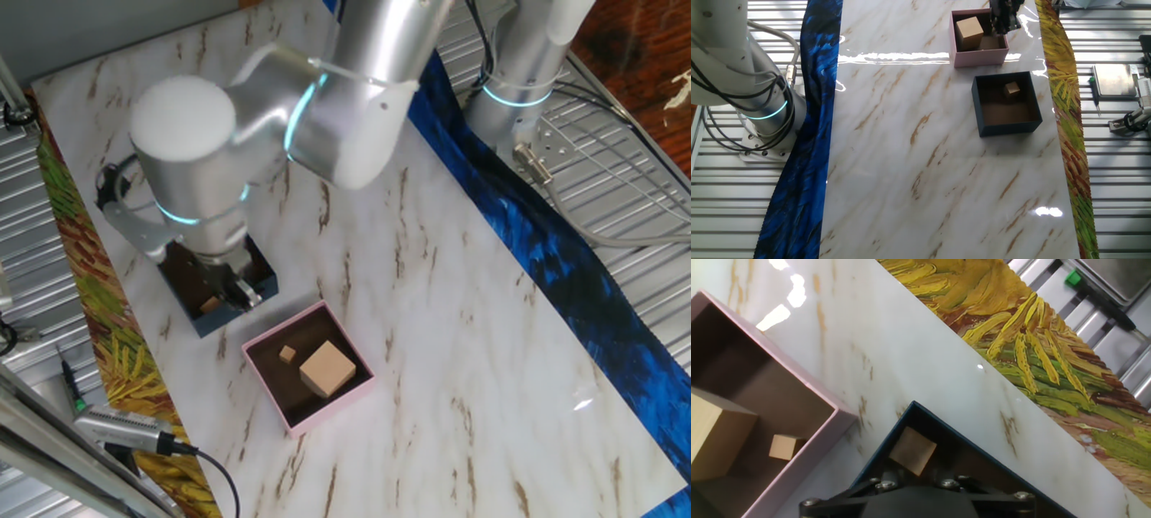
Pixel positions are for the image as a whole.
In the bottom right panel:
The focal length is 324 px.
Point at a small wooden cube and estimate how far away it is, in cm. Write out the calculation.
Position in the image: (912, 451)
Opposite edges: (897, 441), (928, 460)
Apparent size = √((928 - 897)² + (460 - 441)²) = 36 px
Actual size ≈ 3.2 cm
Depth = focal length × actual size / apparent size = 324 × 3.2 / 36 = 28.8 cm
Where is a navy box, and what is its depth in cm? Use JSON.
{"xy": [951, 450], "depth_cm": 29.9}
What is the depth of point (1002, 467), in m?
0.288
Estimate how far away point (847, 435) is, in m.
0.305
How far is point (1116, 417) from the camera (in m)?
0.308
